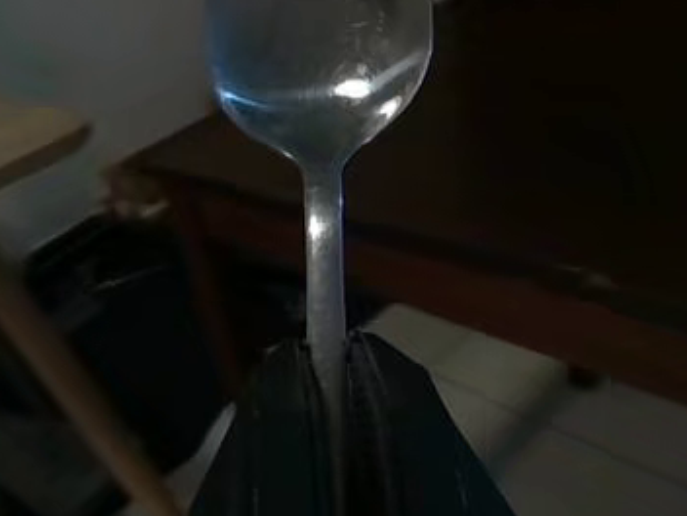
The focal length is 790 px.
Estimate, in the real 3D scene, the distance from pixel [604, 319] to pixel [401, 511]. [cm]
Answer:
Best guess: 33.7 centimeters.
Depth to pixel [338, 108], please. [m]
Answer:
0.127 meters or so.
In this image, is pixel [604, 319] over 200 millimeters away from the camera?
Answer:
Yes.
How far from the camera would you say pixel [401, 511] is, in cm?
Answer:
It's roughly 7.5 centimeters from the lens.
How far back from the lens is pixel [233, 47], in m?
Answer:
That's 0.129 meters.
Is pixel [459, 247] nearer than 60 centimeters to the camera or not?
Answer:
Yes.
